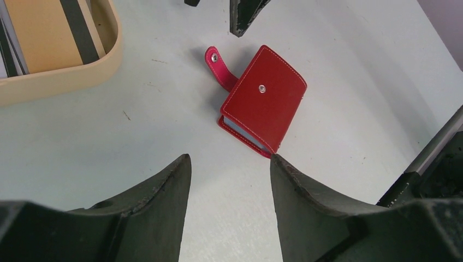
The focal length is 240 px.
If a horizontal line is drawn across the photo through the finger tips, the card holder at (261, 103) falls above it.
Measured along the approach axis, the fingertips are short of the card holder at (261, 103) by 0.097 metres.
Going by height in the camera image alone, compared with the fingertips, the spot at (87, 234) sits lower.
